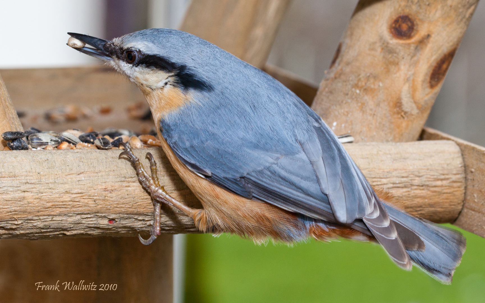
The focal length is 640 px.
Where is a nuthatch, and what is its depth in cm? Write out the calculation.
Position in the image: (260, 153)
Edge pixels: (71, 34), (449, 281)
Size in the image = sqrt((449 - 71)^2 + (281 - 34)^2) = 452 px
True size ≈ 12.7 cm
Distance from the camera = focal length * true size / size in the image = 640 * 12.7 / 452 = 18.0 cm
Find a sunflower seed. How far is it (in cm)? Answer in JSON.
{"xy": [42, 140], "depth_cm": 20.2}
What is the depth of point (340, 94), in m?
0.24
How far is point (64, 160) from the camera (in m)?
0.17
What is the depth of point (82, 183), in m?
0.17
